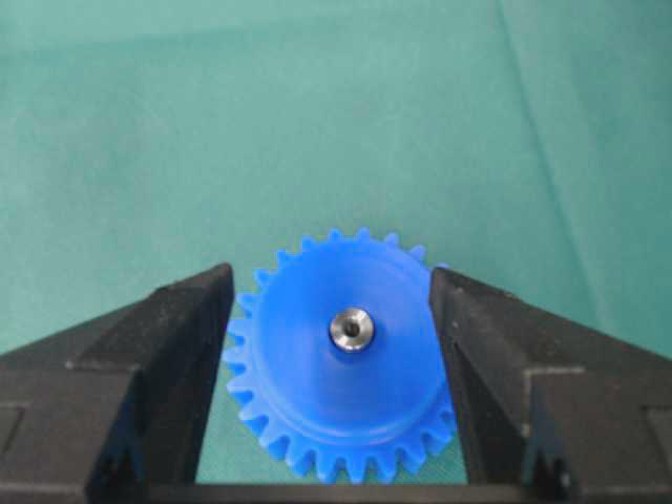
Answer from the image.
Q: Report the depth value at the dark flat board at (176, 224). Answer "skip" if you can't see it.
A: skip
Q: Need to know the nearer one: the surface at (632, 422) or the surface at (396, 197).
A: The surface at (632, 422).
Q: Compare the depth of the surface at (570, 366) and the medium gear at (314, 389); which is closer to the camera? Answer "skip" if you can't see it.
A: The surface at (570, 366).
